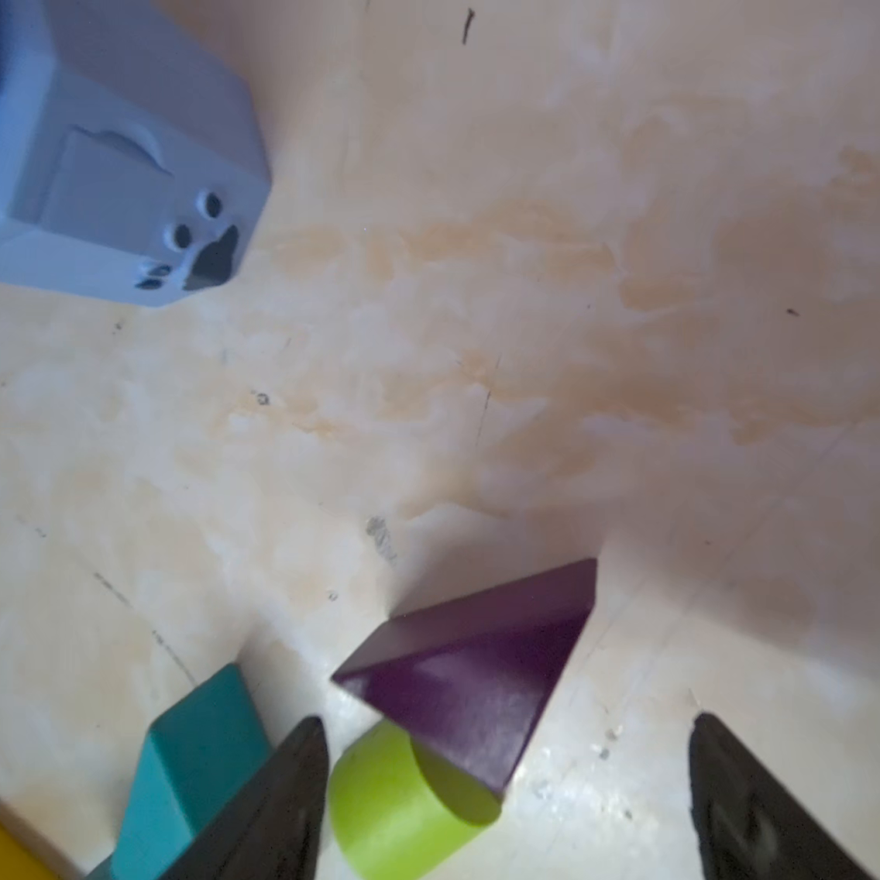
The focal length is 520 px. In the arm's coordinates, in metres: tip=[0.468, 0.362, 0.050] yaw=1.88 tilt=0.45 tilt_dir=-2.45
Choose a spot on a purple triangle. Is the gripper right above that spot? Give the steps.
Purple triangle: pixel (469, 668)
Going straight down, the gripper lands at: (507, 737)
Gap right in the image ≈ -0.008 m
Gap up in the image ≈ 0.012 m
Image right, in the arm's axes = (cos(yaw), sin(yaw)) = (cos(1.88), sin(1.88)) = (-0.304, 0.953)
Image up, in the arm's axes = (-sin(yaw), cos(yaw)) = (-0.953, -0.304)
Move = gap right × image right + gap up × image up = -0.008 × (-0.304, 0.953) + 0.012 × (-0.953, -0.304) = (-0.009, -0.011) m
New position = tip + move = (0.468, 0.362) + (-0.009, -0.011) = (0.459, 0.351) m
Distance to move = √((-0.009)² + (-0.011)²) = 0.014 m
Lined up (within 0.02 m)? 0.014 < 0.02, so yes
